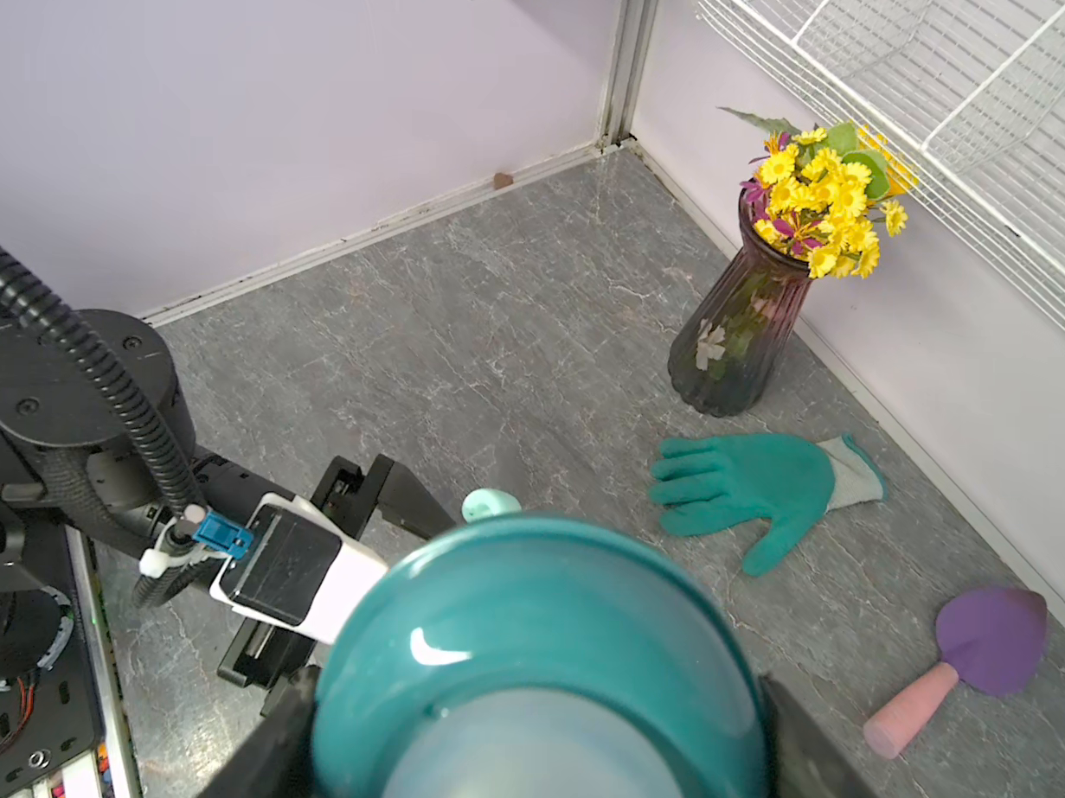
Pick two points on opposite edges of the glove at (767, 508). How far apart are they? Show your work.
Actual size ≈ 12.5 cm
Edge pixels: (767, 434), (767, 571)
Size in the image = 571 - 434 = 137 px
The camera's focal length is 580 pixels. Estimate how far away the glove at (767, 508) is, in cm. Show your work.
Distance from the camera = focal length * actual size / size in the image = 580 * 12.5 / 137 = 52.9 cm
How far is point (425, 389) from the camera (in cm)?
59.0
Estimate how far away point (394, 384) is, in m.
0.591
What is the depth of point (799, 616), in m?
0.504
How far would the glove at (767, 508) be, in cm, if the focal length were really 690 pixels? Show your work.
Distance from the camera = focal length * actual size / size in the image = 690 * 12.5 / 137 = 63.0 cm
